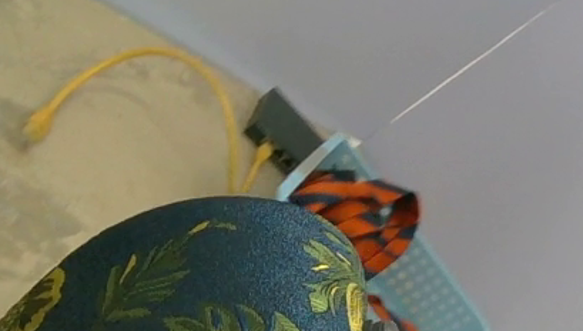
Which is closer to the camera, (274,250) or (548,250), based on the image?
(274,250)

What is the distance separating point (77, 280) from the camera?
0.345ft

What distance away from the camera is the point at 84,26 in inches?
23.41

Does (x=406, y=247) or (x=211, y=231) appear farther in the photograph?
(x=406, y=247)

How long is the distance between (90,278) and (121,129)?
0.46 m

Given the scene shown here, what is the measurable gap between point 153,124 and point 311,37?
0.28 metres

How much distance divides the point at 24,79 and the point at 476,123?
582mm

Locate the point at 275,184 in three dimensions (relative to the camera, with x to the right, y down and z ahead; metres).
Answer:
(-0.015, 0.022, 0.686)

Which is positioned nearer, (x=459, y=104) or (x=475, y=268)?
(x=475, y=268)

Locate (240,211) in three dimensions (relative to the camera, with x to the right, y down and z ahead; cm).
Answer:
(-0.9, 0.8, 11.2)

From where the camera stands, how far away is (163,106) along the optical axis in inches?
24.17

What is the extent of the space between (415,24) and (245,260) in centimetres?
75.2

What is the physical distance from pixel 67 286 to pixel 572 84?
2.597ft

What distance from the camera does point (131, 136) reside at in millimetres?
549

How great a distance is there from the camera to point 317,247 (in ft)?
0.37

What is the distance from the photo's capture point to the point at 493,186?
80.8 centimetres

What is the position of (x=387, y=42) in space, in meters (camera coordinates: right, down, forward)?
(0.129, -0.162, 0.822)

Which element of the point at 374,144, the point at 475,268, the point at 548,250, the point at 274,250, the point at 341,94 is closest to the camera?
the point at 274,250

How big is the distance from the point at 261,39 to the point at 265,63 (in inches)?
1.62

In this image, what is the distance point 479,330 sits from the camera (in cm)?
67.9

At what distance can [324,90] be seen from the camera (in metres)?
0.87

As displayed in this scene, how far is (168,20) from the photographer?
70.4 centimetres

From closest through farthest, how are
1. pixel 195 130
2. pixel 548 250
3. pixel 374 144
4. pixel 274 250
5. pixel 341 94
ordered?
pixel 274 250, pixel 195 130, pixel 548 250, pixel 341 94, pixel 374 144
